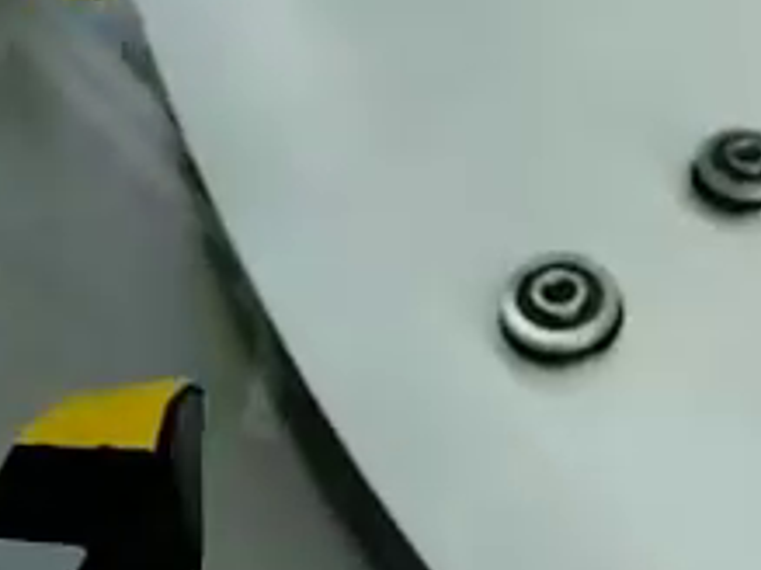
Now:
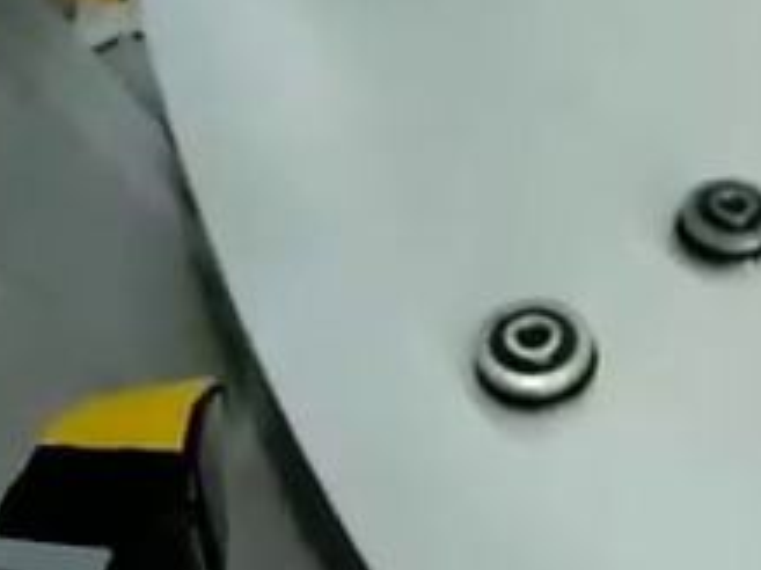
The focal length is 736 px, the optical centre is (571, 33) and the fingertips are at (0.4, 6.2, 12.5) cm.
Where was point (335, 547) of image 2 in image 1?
[365, 514]
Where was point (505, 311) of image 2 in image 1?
[529, 267]
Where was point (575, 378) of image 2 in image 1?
[602, 332]
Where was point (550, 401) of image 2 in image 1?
[577, 356]
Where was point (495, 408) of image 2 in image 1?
[521, 365]
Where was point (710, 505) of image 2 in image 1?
[745, 457]
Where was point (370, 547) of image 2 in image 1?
[402, 512]
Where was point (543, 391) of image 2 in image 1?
[571, 346]
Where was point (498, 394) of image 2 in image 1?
[525, 351]
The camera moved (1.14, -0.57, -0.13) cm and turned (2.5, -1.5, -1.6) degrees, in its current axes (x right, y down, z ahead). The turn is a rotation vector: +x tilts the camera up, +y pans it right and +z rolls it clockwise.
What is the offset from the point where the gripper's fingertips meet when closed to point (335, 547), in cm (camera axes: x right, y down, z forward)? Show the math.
Match in image 1: (365, 514)
Lens distortion: too large to triangulate
Estimated depth ≈ 19.6 cm
Right of the camera ≈ -8.0 cm
Down from the camera ≈ 17.4 cm
From the fingertips = (right, down, depth) − fingertips = (-8.0, 17.4, 19.6) − (0.4, 6.2, 12.5) = (-8.4, 11.2, 7.1) cm
Between the fingers? no
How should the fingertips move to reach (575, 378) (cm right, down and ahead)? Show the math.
Match in image 1: (602, 332)
Lens distortion: large, but it has little effect on this depth
Without the rotation = (602, 332) rotated by (-2.5, 1.5, 1.6) degrees = (613, 372)
Shift in x = 613 − 575 = 38 px
Pixels from centre = 613 − 571 = 42 px
Depth = (focal length × move right − pixels from centre × move ahead) / shift = (736 × 1.14 − 42 × (-0.13)) / 38 = (839.04 − (-5.46)) / 38 = 844.5 / 38 = 22.2 cm
Right of the camera ≈ 0.1 cm
Down from the camera ≈ 11.2 cm
From the fingertips = (right, down, depth) − fingertips = (0.1, 11.2, 22.2) − (0.4, 6.2, 12.5) = (-0.3, 5.0, 9.7) cm
Between the fingers? no
